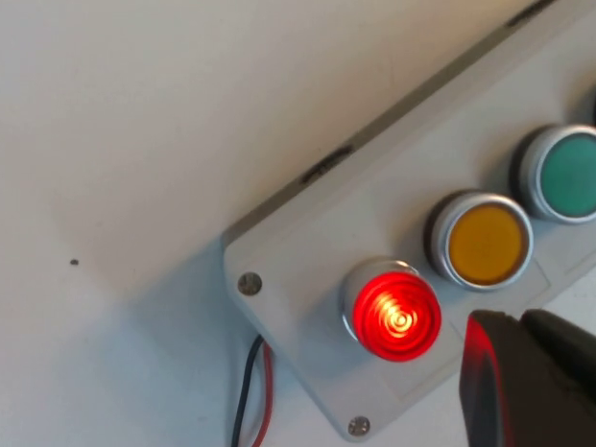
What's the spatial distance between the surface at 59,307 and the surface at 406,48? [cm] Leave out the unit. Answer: 16.6
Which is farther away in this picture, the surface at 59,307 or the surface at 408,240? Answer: surface at 59,307
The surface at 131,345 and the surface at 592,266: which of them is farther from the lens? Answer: surface at 131,345
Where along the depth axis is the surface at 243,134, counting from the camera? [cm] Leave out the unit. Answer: 22.3
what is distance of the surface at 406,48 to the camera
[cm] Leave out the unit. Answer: 22.8
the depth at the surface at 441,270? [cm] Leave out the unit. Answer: 16.7
